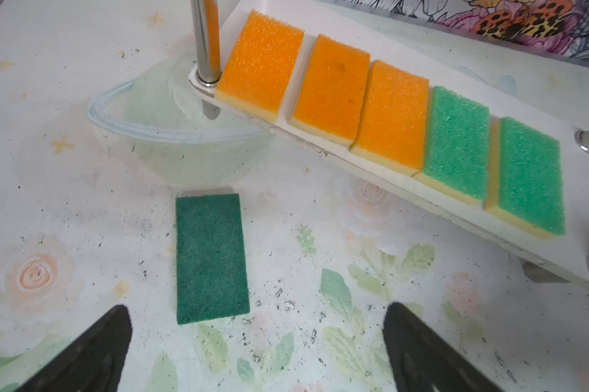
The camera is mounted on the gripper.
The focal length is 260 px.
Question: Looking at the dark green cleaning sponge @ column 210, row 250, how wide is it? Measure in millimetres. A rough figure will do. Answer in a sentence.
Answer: I'd say 68 millimeters.

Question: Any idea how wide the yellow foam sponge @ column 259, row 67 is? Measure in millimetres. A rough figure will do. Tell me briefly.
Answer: 67 millimeters wide.

